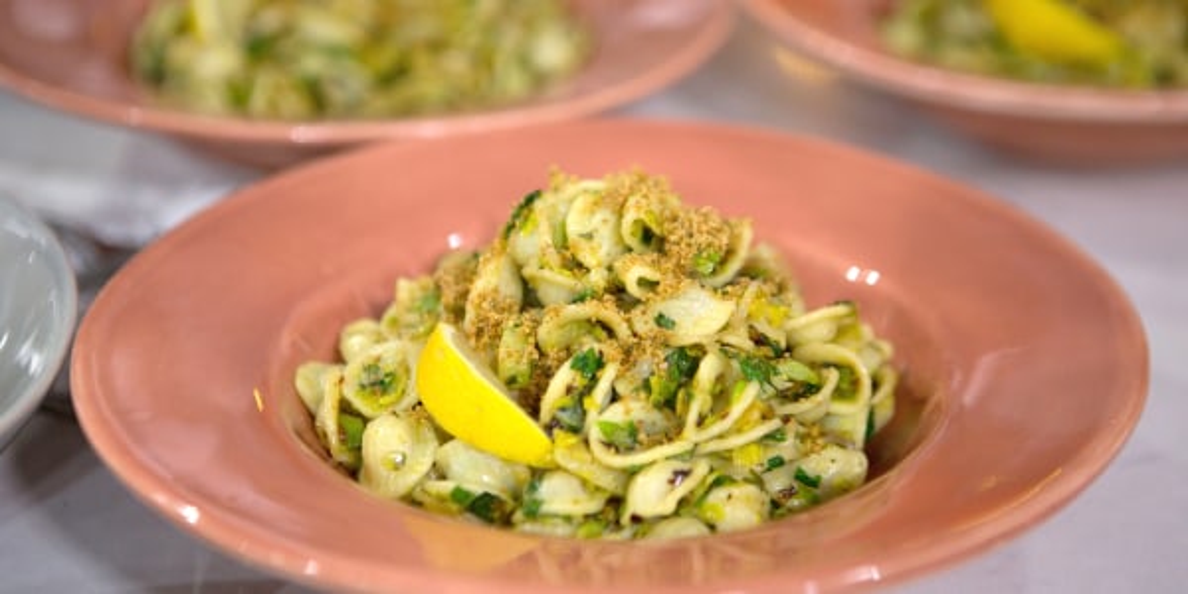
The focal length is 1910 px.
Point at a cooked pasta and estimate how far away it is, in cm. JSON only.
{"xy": [616, 373], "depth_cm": 51.8}
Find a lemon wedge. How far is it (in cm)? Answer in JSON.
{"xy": [476, 400], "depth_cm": 50.9}
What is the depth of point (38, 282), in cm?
55.1
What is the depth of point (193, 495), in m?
0.467
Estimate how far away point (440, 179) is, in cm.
64.2
